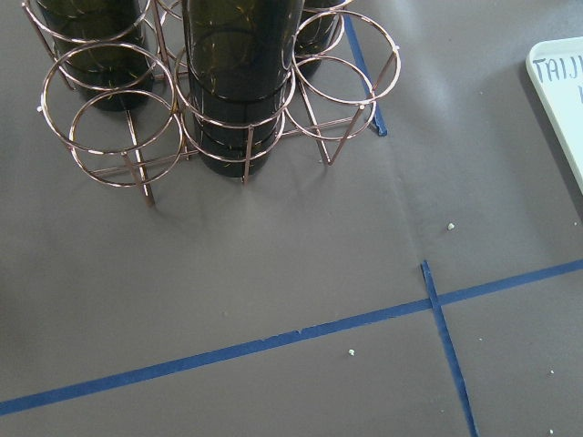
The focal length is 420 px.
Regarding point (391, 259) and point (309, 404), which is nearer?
point (309, 404)

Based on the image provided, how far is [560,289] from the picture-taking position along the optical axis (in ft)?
1.402

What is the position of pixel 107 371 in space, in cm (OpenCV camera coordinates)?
(-14.8, 12.1, 34.0)

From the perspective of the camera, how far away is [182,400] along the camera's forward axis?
343 mm

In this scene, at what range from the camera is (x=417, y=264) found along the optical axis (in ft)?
1.345

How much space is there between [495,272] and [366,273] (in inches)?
5.25

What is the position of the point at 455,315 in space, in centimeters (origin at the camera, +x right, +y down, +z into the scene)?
(15.5, 8.9, 40.1)

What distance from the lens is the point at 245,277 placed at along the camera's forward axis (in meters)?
0.379

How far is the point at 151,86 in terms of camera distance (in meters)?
0.404

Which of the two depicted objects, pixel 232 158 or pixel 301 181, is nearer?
pixel 232 158

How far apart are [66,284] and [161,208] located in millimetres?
100

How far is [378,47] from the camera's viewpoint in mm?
476

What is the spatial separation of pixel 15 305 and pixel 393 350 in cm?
32.2

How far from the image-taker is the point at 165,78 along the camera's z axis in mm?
422

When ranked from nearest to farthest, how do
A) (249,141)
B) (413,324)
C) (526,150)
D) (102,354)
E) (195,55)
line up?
(195,55), (249,141), (102,354), (413,324), (526,150)

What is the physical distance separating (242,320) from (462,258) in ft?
0.732

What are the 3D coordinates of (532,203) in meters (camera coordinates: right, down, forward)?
(0.256, -0.019, 0.451)

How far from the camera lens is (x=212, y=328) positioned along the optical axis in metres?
0.362

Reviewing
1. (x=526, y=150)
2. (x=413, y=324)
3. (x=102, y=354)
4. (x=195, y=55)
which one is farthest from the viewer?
(x=526, y=150)

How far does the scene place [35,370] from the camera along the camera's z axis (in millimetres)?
331

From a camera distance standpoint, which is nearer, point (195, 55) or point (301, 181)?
point (195, 55)

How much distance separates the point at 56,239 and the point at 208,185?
137 mm

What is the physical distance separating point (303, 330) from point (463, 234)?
19.0 centimetres
